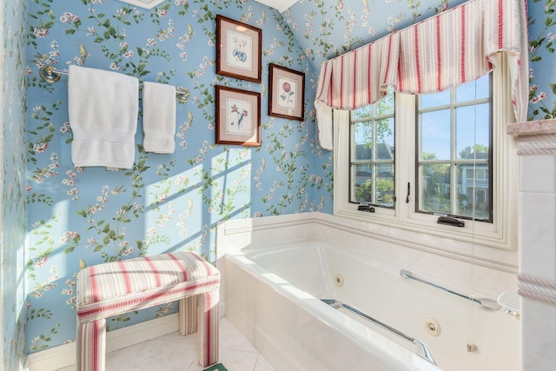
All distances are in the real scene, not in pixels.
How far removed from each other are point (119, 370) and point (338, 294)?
1.49 m

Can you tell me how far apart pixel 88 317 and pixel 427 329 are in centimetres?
173

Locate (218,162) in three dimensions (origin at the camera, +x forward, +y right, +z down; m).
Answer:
(2.11, -0.43, -0.17)

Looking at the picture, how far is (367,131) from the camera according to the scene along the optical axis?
2285 millimetres

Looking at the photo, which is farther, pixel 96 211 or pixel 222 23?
pixel 222 23

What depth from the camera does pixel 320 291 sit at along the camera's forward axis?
7.63 feet

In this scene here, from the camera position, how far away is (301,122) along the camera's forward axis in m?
2.56

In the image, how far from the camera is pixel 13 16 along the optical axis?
3.85 feet

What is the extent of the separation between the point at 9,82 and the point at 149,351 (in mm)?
1542

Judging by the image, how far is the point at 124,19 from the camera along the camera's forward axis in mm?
1719

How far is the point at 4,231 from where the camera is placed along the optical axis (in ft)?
3.53

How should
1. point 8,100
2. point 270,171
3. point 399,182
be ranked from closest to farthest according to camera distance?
point 8,100, point 399,182, point 270,171

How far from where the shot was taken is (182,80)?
1.93m

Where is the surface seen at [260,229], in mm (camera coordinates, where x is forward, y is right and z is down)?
(2342, -143, 355)

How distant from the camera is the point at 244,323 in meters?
1.92

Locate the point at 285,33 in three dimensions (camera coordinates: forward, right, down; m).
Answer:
(2.42, 0.06, -1.26)

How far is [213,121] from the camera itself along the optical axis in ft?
6.79

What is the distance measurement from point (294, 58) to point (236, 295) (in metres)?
1.94

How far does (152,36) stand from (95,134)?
717mm

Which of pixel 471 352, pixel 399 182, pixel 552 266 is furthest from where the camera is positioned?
pixel 399 182

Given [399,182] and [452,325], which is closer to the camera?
[452,325]

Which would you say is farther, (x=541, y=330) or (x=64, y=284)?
(x=64, y=284)

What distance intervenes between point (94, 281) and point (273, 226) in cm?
134
